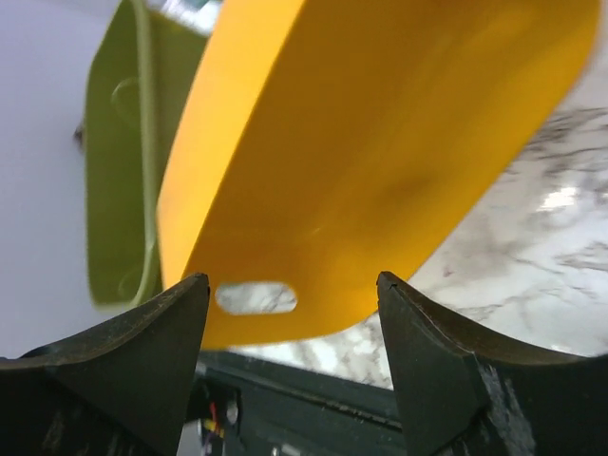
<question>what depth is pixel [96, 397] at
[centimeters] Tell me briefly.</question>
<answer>Pixel [96, 397] appears at a camera distance of 7 centimeters.</answer>
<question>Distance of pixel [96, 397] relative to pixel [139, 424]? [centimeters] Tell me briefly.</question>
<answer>Between pixel [139, 424] and pixel [96, 397], the distance is 2 centimeters.</answer>
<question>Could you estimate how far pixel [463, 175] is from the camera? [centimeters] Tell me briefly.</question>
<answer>The distance from the camera to pixel [463, 175] is 28 centimeters.</answer>
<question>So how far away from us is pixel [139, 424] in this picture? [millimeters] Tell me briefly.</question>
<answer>Pixel [139, 424] has a depth from the camera of 86 millimeters.</answer>
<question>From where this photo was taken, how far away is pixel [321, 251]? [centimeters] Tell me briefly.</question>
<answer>In this image, the depth of pixel [321, 251] is roughly 35 centimeters.</answer>
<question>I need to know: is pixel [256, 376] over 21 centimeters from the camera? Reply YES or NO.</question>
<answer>YES</answer>
